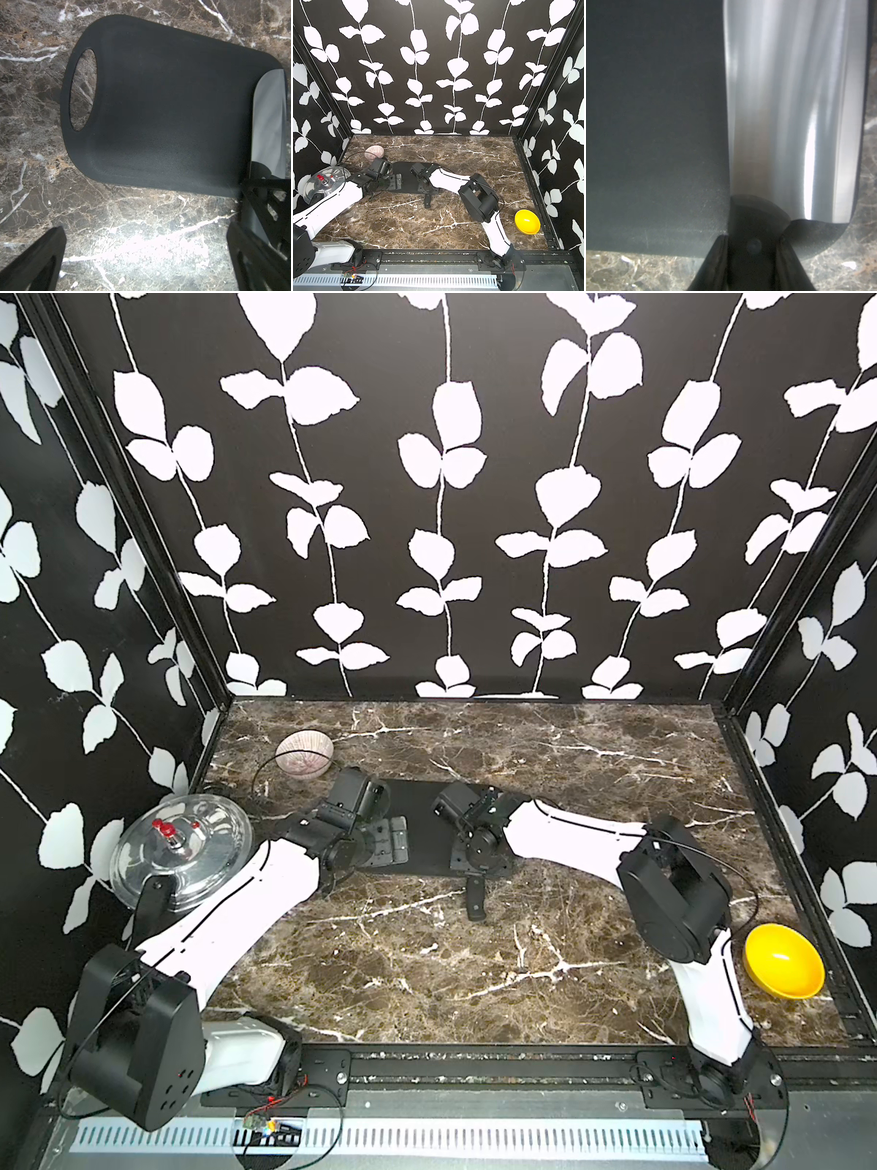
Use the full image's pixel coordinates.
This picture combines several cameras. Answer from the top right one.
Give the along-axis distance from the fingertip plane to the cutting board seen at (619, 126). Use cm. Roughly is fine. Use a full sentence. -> Counting only the direction the gripper points, the cutting board seen at (619, 126) is ahead of the jaw tips by 2cm.
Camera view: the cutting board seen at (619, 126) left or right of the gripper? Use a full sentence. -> To line up with the cutting board seen at (619, 126), the gripper must shift left.
